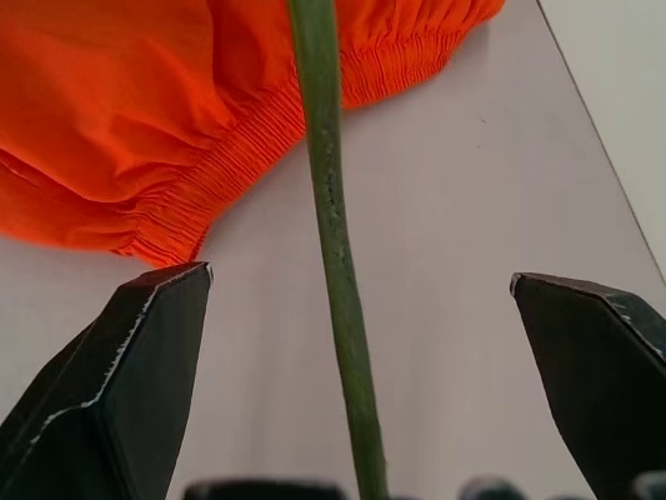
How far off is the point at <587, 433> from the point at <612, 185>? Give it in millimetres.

362mm

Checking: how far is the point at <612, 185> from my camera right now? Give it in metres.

0.380m

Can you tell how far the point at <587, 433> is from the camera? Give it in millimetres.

75mm

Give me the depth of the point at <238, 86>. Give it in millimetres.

224mm

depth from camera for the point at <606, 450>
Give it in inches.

2.8in

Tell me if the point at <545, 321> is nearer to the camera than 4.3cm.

no

